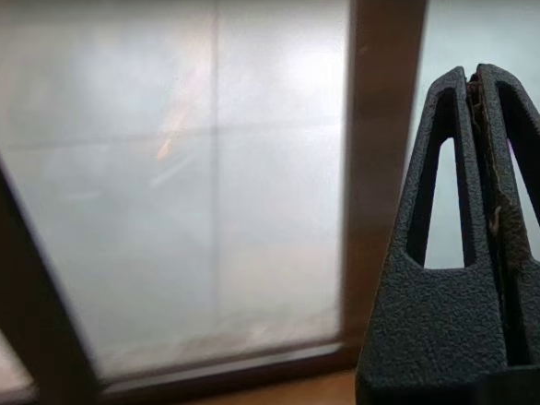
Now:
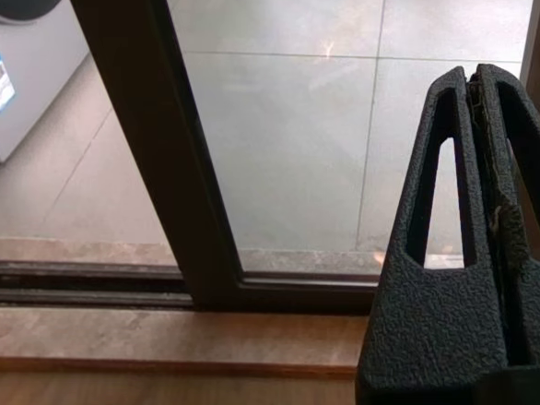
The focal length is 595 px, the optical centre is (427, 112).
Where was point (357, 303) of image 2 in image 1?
[228, 385]
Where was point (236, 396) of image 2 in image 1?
out of view
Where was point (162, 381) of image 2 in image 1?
out of view
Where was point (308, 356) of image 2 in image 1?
out of view
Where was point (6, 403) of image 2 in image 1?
out of view
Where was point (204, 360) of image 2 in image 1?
out of view
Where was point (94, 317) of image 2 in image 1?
out of view
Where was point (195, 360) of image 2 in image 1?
out of view
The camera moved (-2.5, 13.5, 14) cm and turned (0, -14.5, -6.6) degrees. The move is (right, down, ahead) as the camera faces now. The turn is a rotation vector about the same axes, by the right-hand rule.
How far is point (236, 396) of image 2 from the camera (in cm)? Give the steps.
Same point in image 1: out of view, so can't triangulate
Estimated depth ≈ 85.8 cm
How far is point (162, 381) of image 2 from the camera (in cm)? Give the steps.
Same point in image 1: out of view, so can't triangulate
Estimated depth ≈ 87.0 cm
